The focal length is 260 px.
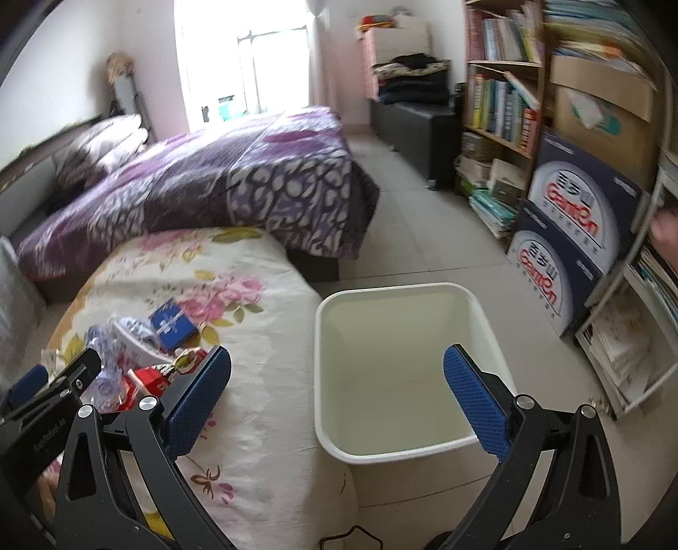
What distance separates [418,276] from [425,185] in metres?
0.705

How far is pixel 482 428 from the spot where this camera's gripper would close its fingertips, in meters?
0.079

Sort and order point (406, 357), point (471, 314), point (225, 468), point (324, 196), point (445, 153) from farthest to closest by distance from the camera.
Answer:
point (445, 153) → point (324, 196) → point (406, 357) → point (471, 314) → point (225, 468)

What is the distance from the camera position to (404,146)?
1.391 meters

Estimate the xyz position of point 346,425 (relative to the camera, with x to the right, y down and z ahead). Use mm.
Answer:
(13, 261, 404)

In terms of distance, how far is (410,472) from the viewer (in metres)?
0.373

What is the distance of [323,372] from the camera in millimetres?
286

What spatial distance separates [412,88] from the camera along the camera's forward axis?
1.339 metres

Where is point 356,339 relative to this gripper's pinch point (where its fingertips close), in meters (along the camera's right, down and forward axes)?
(0.026, 0.061, 0.272)

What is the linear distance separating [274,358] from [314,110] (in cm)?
149.4

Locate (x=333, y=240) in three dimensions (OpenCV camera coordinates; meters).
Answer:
(-0.013, -0.079, 0.566)

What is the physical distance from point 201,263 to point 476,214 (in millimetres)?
1066

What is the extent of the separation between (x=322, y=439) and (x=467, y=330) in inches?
9.89

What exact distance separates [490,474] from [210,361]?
554 millimetres

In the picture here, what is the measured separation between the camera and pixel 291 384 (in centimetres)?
26.6

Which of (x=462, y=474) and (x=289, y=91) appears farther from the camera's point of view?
(x=289, y=91)

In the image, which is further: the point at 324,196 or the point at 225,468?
the point at 324,196

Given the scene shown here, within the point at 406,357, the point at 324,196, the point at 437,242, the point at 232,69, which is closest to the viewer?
the point at 406,357

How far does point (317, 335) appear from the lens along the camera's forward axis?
0.307 metres

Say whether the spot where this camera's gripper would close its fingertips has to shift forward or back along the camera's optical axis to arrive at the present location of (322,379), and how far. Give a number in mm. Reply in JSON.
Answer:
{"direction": "forward", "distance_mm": 142}

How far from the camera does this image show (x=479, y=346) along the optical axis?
1.018ft

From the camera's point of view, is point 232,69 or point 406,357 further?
point 232,69

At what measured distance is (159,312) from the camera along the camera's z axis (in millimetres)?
326

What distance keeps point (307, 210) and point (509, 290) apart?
2.084 feet

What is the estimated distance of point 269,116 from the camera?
4.288 feet

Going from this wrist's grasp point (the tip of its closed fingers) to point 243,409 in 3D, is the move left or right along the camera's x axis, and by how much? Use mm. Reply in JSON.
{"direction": "left", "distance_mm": 105}

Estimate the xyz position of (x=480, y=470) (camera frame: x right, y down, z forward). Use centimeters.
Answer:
(27.6, 38.0, 34.8)
